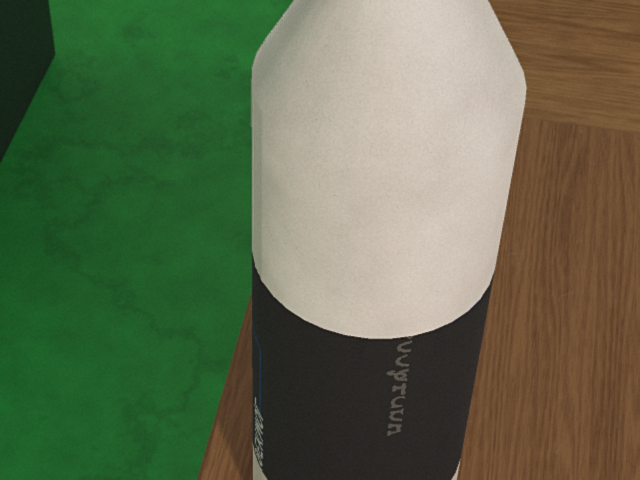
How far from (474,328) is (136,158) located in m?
1.59

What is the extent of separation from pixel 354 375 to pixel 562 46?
3.596 feet

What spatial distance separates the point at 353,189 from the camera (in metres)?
0.42

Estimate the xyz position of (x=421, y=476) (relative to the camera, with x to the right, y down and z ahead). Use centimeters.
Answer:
(3.9, 9.2, 54.1)

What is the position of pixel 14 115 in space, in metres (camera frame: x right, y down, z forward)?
(-0.451, -0.184, 2.054)

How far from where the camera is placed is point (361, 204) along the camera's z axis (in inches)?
16.79

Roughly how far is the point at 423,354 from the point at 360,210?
76 mm

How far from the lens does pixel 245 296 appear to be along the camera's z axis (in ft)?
6.12

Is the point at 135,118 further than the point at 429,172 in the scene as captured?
Yes

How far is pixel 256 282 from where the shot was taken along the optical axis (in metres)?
0.50

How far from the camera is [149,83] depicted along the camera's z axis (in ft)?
7.11

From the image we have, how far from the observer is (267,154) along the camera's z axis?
0.44 meters

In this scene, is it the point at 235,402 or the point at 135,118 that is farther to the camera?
the point at 135,118

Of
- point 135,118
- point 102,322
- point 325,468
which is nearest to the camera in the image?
point 325,468

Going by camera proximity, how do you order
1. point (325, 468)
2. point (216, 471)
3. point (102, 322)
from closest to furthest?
point (325, 468) < point (216, 471) < point (102, 322)

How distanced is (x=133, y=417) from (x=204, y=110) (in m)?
0.58

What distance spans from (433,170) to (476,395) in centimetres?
25.5

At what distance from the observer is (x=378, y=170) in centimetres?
41.5

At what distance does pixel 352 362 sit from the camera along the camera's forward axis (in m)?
0.48

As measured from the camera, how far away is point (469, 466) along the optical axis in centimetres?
62.3

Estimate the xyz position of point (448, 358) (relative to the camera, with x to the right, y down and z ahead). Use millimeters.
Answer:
(45, 42, 493)

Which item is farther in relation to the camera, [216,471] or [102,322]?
[102,322]

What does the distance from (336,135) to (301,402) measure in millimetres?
131
